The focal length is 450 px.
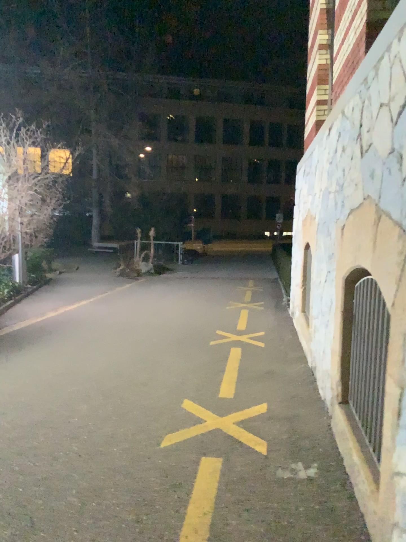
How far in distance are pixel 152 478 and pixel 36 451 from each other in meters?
0.97

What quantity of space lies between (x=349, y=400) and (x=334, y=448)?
1.59 ft

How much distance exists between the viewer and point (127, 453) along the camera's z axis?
326 cm

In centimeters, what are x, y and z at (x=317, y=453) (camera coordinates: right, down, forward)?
(84, 137, 326)

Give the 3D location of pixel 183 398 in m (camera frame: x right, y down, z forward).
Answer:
(-0.18, 1.29, 4.34)

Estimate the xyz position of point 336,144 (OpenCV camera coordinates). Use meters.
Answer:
(1.09, -0.99, 3.65)

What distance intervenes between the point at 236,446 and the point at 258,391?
116 cm

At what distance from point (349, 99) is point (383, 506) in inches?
103

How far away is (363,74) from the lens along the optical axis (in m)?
2.50

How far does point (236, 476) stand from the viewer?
294 cm

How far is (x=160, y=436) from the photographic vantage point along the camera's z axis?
3.54m

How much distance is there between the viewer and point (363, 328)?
273 cm

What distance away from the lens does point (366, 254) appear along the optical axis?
251 centimetres

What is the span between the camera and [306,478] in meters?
2.92

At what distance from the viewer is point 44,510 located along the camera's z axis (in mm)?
2600

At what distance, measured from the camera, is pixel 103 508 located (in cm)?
263
